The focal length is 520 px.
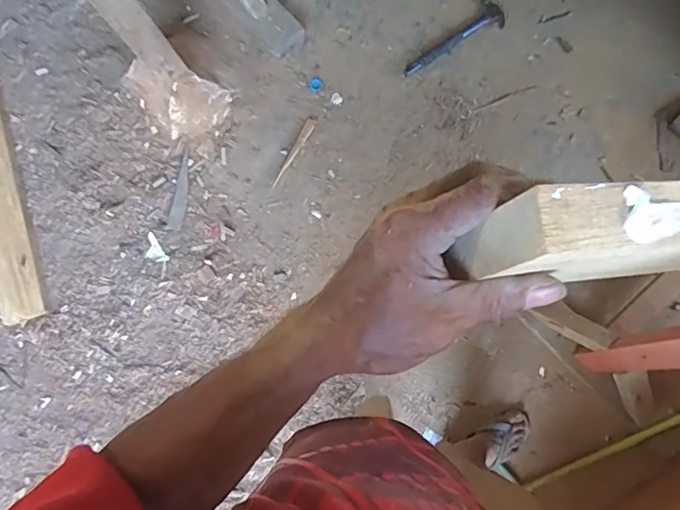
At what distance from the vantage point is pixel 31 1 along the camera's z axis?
5.410ft

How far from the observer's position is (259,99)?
4.937 ft

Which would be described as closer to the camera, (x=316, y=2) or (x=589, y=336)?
(x=589, y=336)

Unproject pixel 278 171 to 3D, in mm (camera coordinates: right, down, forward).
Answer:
(-167, -230, 1472)

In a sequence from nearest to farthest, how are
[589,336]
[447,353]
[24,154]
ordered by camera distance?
[589,336] < [447,353] < [24,154]

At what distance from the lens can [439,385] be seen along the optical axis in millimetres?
1325

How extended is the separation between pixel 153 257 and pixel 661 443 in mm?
1319

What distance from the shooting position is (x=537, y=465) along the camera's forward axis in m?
1.239

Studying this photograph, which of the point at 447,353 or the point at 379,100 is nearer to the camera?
the point at 447,353

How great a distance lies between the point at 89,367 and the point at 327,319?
4.094 feet

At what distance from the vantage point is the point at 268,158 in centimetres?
148.0

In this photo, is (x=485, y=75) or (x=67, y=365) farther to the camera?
(x=485, y=75)

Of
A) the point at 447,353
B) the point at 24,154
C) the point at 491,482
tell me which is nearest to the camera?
the point at 491,482

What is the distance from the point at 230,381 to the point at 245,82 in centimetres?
135.5

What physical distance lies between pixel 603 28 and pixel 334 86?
0.786m

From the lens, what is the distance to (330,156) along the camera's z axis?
149.2cm

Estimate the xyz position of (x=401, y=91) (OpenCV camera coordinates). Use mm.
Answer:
(178, -463, 1501)

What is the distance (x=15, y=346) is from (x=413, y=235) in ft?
4.724

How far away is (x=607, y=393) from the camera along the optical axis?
4.107ft

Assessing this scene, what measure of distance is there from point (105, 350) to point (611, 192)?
4.420 ft

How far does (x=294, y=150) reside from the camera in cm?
148.8

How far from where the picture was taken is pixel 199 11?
5.362ft

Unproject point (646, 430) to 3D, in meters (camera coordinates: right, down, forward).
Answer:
(0.734, 0.421, 1.190)
